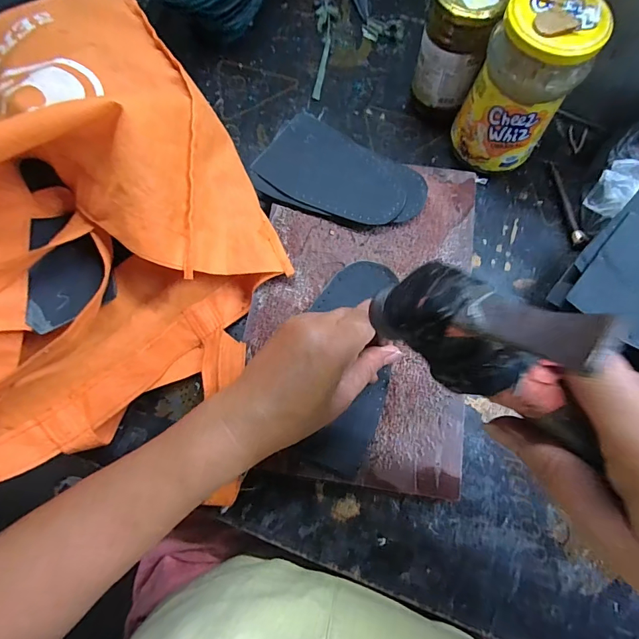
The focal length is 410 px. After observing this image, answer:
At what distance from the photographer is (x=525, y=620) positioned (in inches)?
11.43

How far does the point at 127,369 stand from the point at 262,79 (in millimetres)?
337

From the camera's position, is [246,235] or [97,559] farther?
[246,235]

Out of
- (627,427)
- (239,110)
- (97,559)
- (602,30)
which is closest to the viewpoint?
(627,427)

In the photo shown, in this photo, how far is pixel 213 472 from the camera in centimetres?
25.2

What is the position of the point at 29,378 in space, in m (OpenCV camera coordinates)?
(-0.212, 0.043, 0.298)

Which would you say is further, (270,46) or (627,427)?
(270,46)

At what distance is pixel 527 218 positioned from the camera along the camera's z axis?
1.279ft

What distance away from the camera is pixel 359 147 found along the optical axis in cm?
38.0

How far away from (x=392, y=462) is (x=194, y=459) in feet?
0.471

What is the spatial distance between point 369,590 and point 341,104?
1.452 feet

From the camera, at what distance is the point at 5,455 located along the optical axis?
0.920 ft

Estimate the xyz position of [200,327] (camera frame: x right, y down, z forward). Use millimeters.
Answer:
(-102, 7, 348)

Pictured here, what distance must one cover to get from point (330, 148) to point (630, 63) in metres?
0.276

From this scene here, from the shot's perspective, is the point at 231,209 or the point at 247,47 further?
the point at 247,47

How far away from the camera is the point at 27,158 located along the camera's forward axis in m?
0.323

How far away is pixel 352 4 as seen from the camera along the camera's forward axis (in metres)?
0.469

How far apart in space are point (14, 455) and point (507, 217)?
1.472ft

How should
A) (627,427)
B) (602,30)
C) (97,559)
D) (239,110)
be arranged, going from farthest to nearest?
(239,110)
(602,30)
(97,559)
(627,427)

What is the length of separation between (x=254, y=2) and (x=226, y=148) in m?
0.220

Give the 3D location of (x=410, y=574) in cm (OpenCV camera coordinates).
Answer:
(6.7, 18.7, 29.8)

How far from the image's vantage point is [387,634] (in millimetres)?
262

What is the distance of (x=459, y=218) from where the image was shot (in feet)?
1.201
